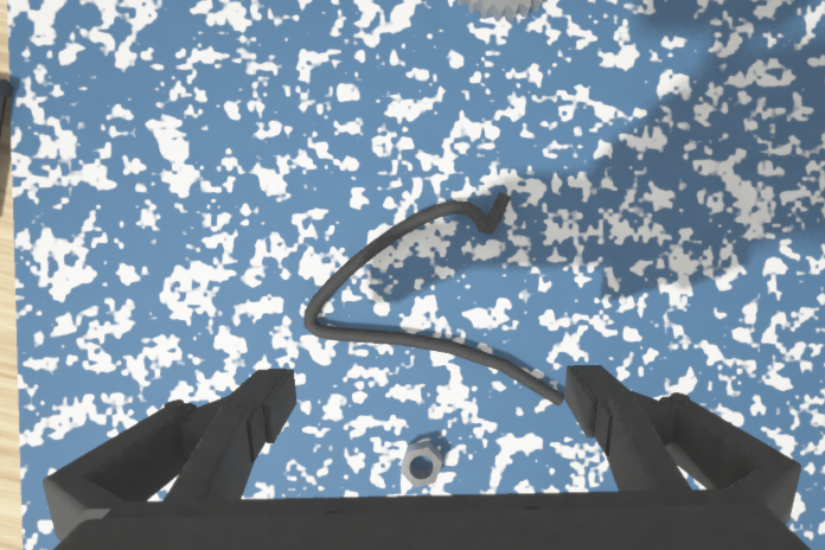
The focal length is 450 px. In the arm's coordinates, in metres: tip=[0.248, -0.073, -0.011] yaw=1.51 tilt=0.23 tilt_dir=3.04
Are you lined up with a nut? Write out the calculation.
Nut: pixel (421, 475)
Spot straight below the gripper: (430, 354)
Gap right in the image ~ -0.004 m
Gap up in the image ~ -0.052 m
Image right, in the arm's axes = (cos(yaw), sin(yaw)) = (cos(1.51), sin(1.51)) = (0.061, 0.998)
Image up, in the arm's axes = (-sin(yaw), cos(yaw)) = (-0.998, 0.061)
Move = gap right * image right + gap up * image up = -0.004 * (0.061, 0.998) + (-0.052) * (-0.998, 0.061) = (0.052, -0.007) m
Goal = tip + move = (0.248, -0.073) + (0.052, -0.007) = (0.300, -0.080) m
Length of the move = sqrt(0.052**2 + (-0.007)**2) = 0.052 m
Lined up (within 0.02 m)? 0.052 >= 0.02, so no
